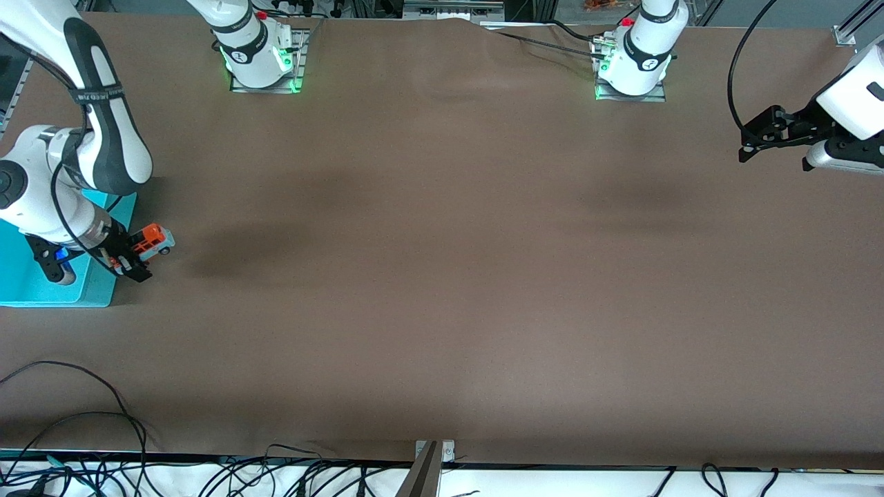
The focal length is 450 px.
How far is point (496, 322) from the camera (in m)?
1.044
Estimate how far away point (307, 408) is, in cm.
98.3
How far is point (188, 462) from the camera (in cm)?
95.8
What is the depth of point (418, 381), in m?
1.002
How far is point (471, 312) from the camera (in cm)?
105.5
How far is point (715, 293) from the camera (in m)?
1.070
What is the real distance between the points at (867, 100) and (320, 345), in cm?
98.4
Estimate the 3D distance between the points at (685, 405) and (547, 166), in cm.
64.5
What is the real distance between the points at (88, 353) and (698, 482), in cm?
137.8
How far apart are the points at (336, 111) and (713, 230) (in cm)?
102.4
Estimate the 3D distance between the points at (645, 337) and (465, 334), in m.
0.413
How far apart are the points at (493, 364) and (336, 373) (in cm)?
35.2
